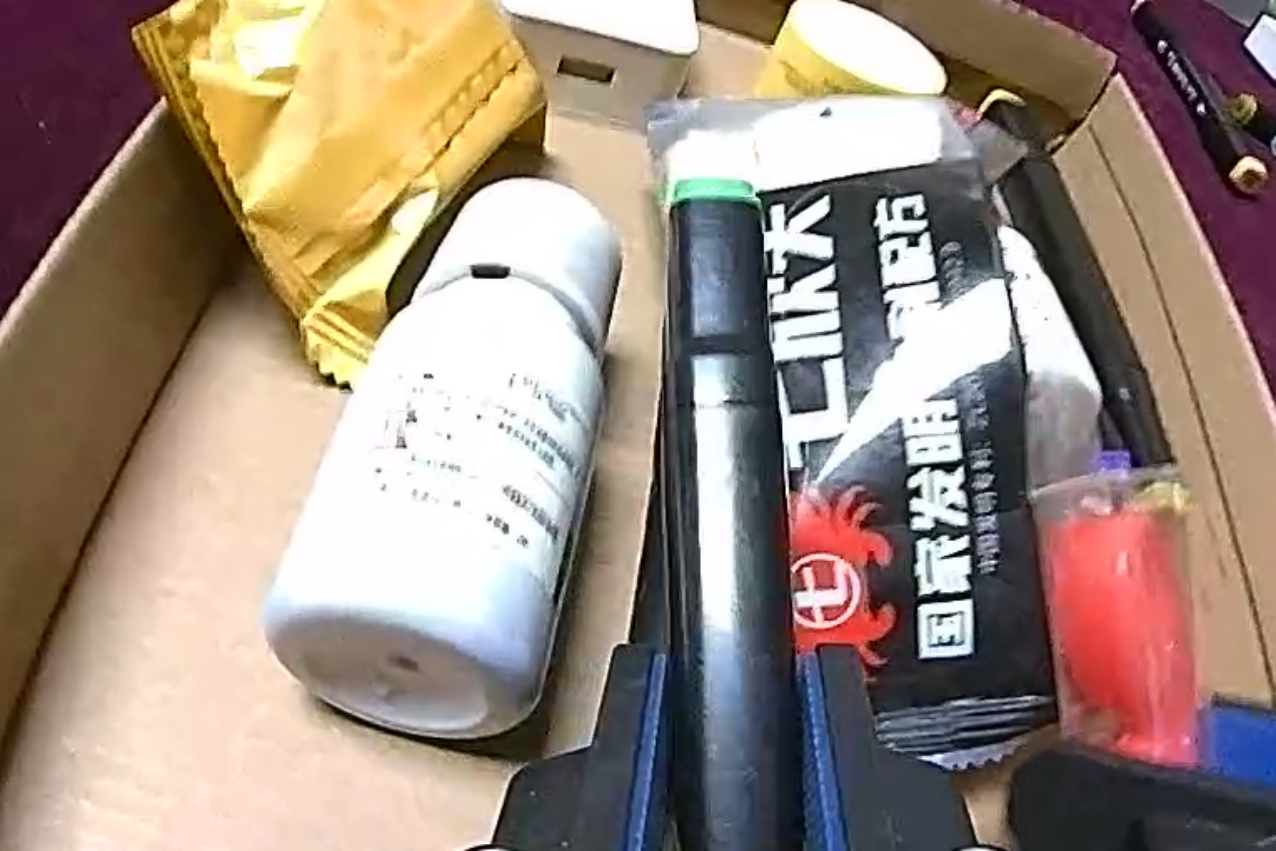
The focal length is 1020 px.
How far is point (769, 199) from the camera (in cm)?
15.4
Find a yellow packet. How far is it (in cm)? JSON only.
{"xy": [352, 112], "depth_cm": 14.1}
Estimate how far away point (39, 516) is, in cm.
10.7
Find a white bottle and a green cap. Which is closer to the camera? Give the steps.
White bottle: at (452, 479), depth ≈ 10.9 cm
Green cap: at (716, 191), depth ≈ 15.2 cm
Compare the depths: 10.9 < 15.2
Closer: white bottle
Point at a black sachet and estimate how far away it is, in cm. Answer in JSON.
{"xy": [903, 396], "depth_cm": 13.5}
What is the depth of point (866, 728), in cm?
9.8
